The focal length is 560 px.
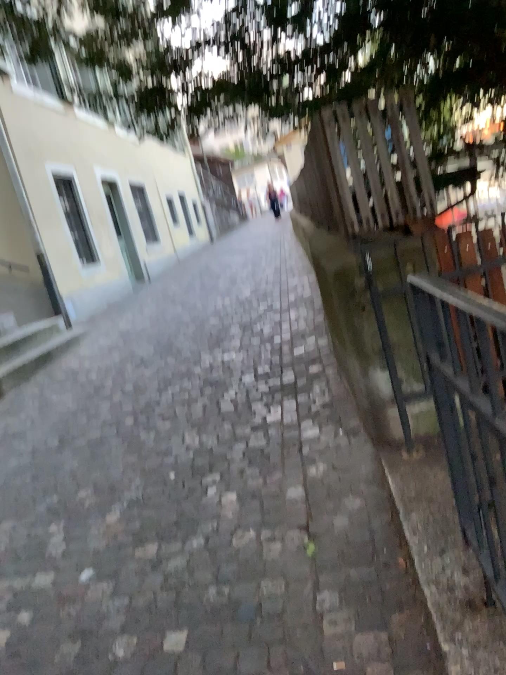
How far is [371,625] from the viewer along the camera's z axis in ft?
5.80

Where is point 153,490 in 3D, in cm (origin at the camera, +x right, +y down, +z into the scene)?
(-50, 81, 285)

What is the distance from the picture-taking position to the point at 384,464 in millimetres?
2529

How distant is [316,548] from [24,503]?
1.70m

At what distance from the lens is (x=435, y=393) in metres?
1.35

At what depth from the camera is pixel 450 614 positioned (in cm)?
150

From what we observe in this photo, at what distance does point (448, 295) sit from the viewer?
1.14 m

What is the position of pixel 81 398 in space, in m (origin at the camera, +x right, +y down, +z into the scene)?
(-1.27, 0.51, 4.19)

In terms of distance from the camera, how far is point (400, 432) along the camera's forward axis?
2.56 meters

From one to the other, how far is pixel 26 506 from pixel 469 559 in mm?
2272

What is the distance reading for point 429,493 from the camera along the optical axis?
2.18 meters

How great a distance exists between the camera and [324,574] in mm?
1936

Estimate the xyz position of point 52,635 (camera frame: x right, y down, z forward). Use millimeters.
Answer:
(-717, 1100, 2027)

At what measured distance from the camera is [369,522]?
2.19 m

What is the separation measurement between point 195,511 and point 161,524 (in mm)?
161

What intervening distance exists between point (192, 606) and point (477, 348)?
1413 mm
